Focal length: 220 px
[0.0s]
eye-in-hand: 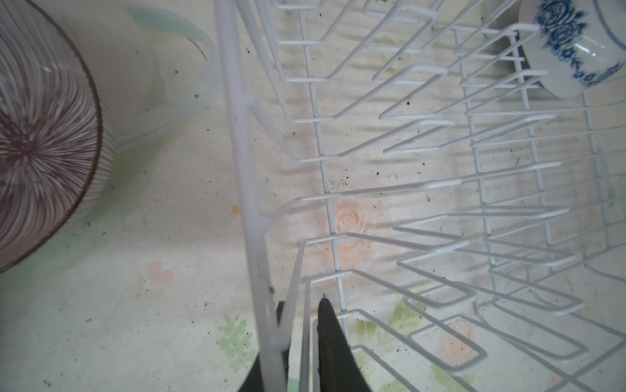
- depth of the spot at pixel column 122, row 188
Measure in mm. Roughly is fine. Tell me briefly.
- Around 137 mm.
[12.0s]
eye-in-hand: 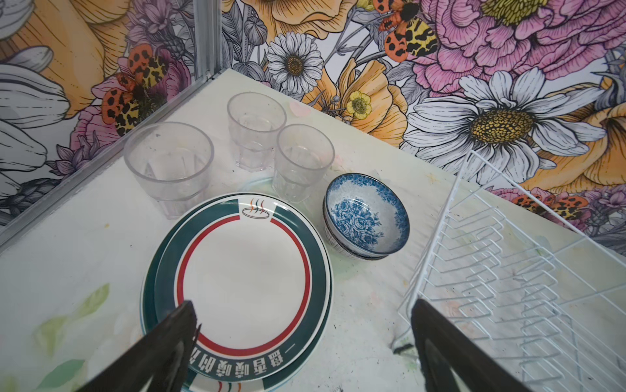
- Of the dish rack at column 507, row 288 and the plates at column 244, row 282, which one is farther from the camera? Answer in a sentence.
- The dish rack is further away.
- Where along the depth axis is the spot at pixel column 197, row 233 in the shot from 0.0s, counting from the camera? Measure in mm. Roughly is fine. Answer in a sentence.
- It's roughly 148 mm from the lens.
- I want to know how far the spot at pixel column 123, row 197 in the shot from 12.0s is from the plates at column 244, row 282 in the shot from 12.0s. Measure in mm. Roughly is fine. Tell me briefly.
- approx 188 mm
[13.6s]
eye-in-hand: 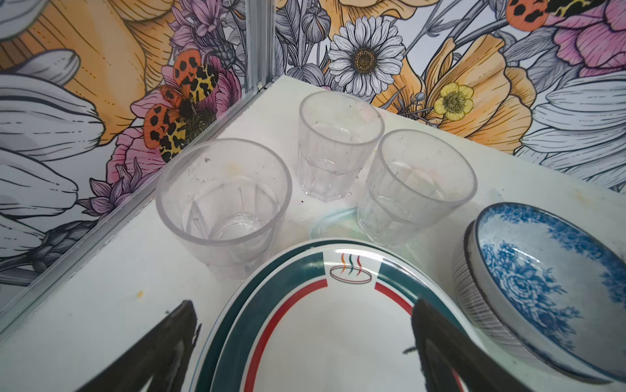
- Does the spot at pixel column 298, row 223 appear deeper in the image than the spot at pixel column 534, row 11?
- No.
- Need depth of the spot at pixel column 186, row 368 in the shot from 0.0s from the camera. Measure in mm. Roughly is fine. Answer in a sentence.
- The depth is 140 mm.
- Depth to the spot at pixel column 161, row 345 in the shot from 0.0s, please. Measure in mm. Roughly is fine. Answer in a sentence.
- It's 137 mm away.
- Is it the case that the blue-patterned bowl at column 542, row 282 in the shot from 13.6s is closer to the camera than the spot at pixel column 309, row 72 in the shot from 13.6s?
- Yes.
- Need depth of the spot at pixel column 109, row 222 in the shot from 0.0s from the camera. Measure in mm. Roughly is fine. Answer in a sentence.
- It's about 134 mm away.
